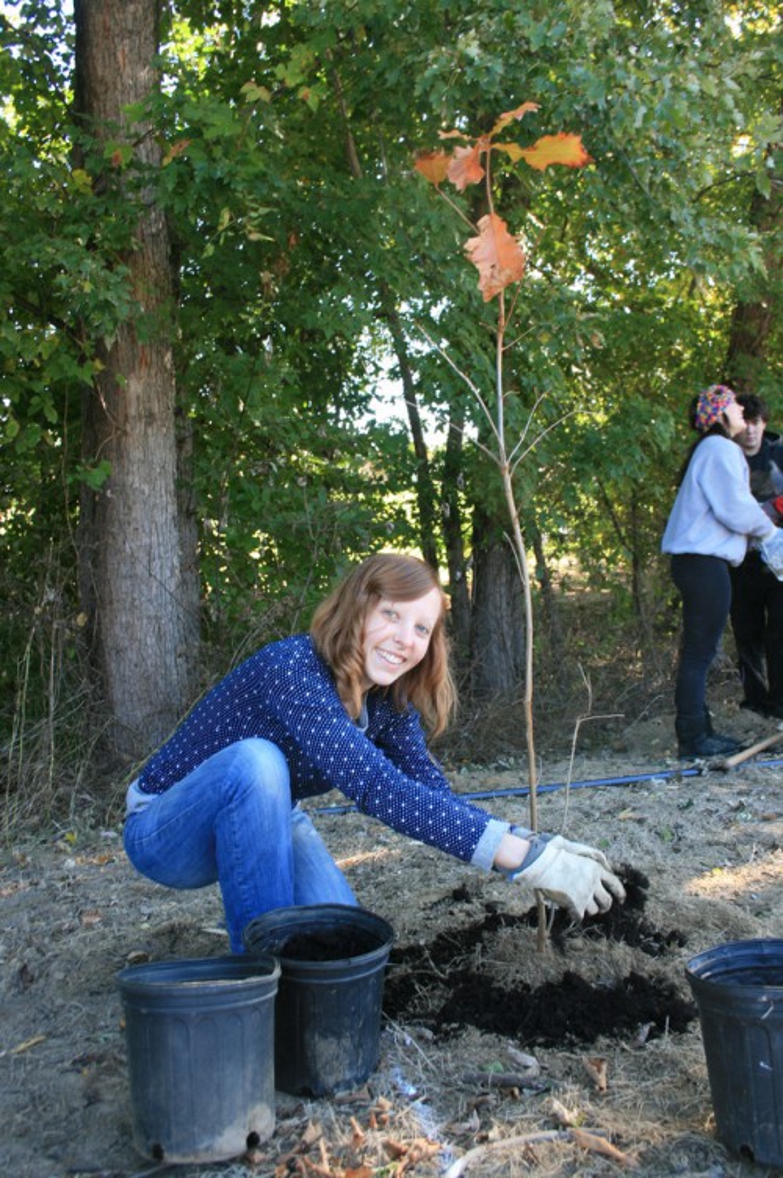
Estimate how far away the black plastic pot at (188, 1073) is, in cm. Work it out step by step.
Edge pixels: (200, 959), (200, 1165)
Real size ~ 37.8 cm
Apparent size = 1165 - 959 = 206 px
Focal length ~ 1130 px
Depth = focal length * real size / apparent size = 1130 * 37.8 / 206 = 207.3 cm
